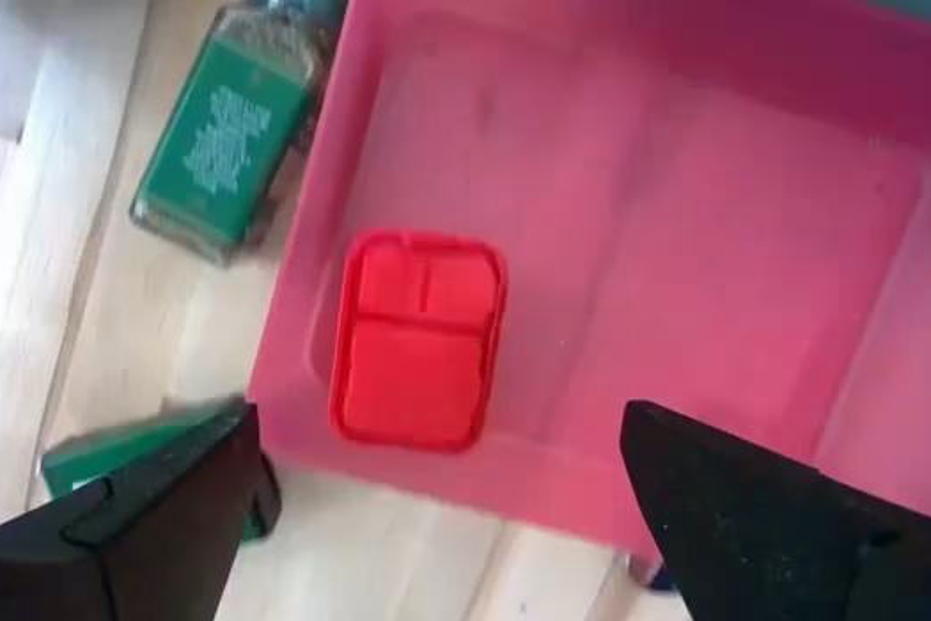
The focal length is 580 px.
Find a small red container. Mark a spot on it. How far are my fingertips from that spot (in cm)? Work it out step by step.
Where the fingertips would meet: at (442, 425), depth ≈ 11.0 cm
Small red container: at (417, 338), depth ≈ 16.7 cm
Forward = object depth − fingertip depth = 16.7 − 11.0 = 5.7 cm
Right of the fingertips ≈ -0.2 cm
Down from the fingertips ≈ -1.5 cm
Total distance = √(forward² + right² + down²) = √(5.7² + (-0.2)² + (-1.5)²) = 5.9 cm
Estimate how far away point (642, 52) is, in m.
0.232
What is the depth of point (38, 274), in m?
0.247
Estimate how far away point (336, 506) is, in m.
0.262
